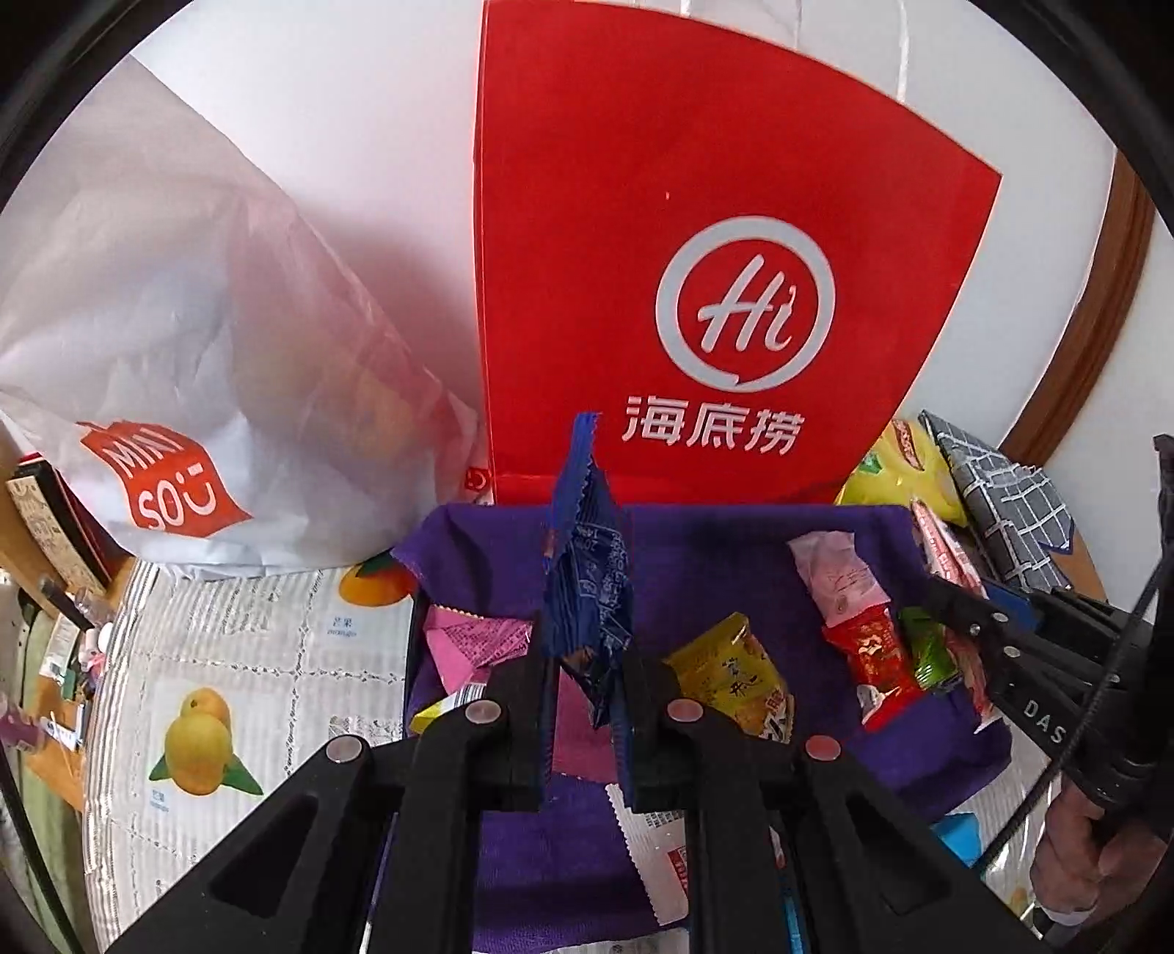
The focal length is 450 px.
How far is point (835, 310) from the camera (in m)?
0.17
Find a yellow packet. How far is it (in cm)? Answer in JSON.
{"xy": [723, 671], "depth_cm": 17.1}
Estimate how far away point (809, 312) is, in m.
0.17
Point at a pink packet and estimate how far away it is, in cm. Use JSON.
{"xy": [841, 584], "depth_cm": 24.0}
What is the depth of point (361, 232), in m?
0.22
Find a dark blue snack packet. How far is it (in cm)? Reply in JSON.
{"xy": [588, 588], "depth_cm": 9.4}
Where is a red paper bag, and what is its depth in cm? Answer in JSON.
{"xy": [727, 246], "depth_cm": 14.8}
